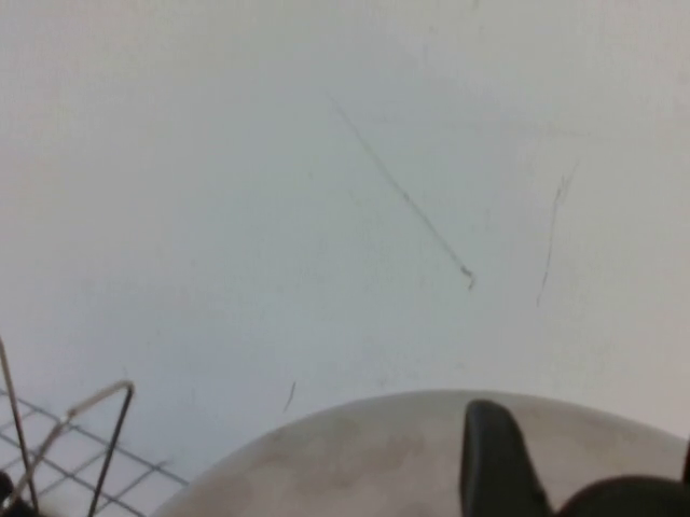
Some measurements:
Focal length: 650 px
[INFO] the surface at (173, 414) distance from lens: 48.2 cm
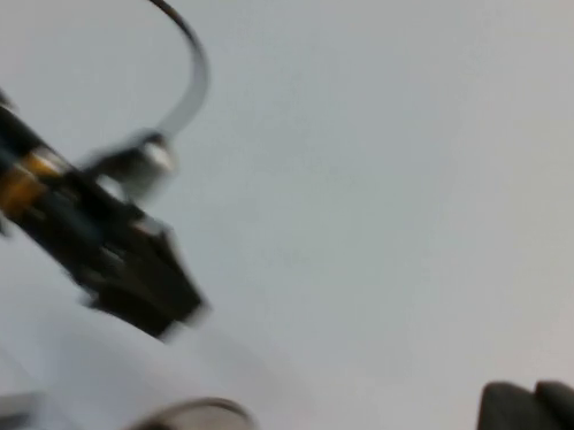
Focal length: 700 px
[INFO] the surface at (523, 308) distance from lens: 54.0 cm
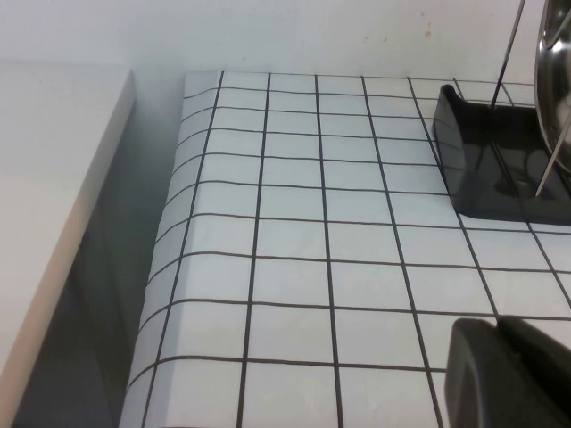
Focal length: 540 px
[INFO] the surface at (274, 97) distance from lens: 54.6 cm
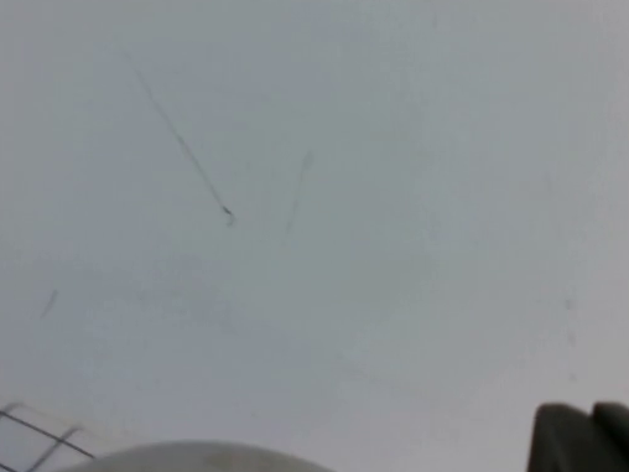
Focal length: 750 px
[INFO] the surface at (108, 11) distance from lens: 39.7 cm
